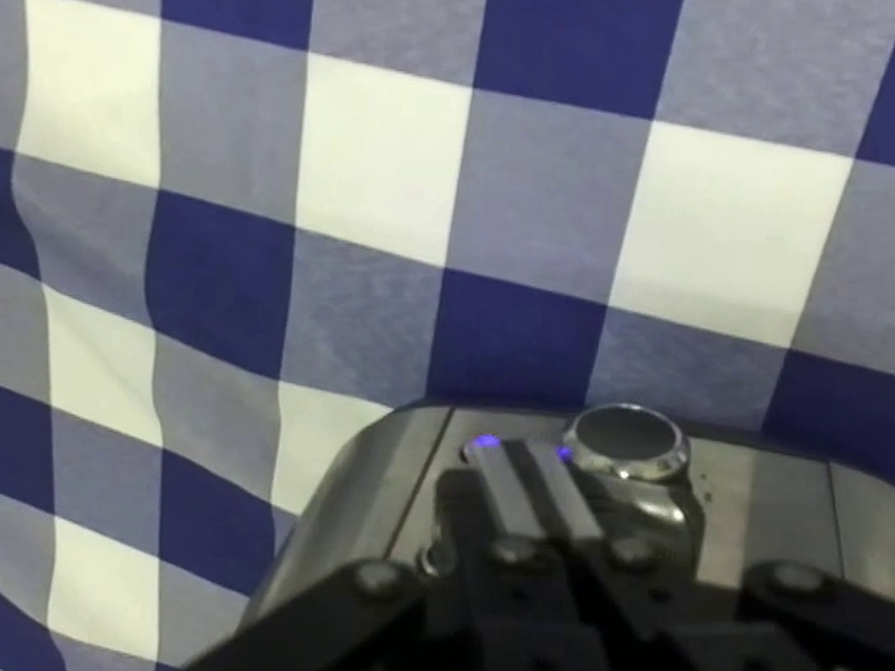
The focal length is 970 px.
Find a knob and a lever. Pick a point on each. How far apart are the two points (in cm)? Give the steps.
Knob: at (625, 437), depth ≈ 20.1 cm
Lever: at (662, 511), depth ≈ 19.3 cm
Offset in the image plane ≈ 1.5 cm
Depth offset = 20.1 - 19.3 = 0.8 cm
Total distance = √(offset in the image plane² + depth offset²) = √(1.5² + 0.8²) = 1.7 cm
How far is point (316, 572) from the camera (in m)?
0.198
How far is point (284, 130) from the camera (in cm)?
24.3
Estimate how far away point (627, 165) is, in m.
0.217
